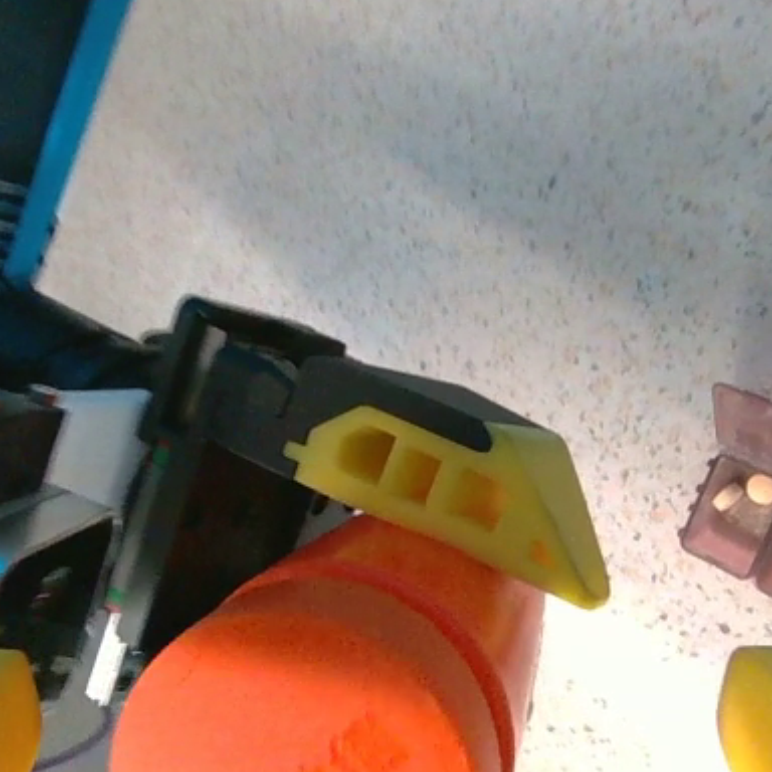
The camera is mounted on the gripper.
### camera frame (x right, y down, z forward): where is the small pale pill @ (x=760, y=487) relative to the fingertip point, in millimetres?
(134, -3, 175)

